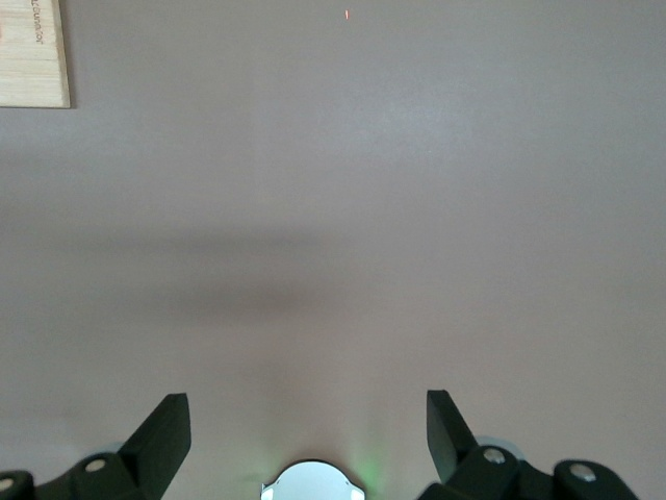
Which of the spot at pixel x=54, y=451 and the spot at pixel x=531, y=220 is at the front, depth-wise?

spot at pixel x=531, y=220

ok so the spot at pixel x=509, y=457 and the spot at pixel x=401, y=435, which one is further away from the camera in this shot

spot at pixel x=401, y=435

Would you say the spot at pixel x=227, y=304 sits under 40cm away from the camera? Answer yes or no.

No

Does the spot at pixel x=424, y=209 fall at a range of less than 130cm from the camera? Answer yes or no.

Yes

For the log: distance between the spot at pixel x=509, y=457 and the spot at pixel x=401, y=435 (centimetres)? A rough figure will do.

68

Estimate the distance between the camera and the spot at pixel x=247, y=134. [centimetres] A rough figure will do.

62

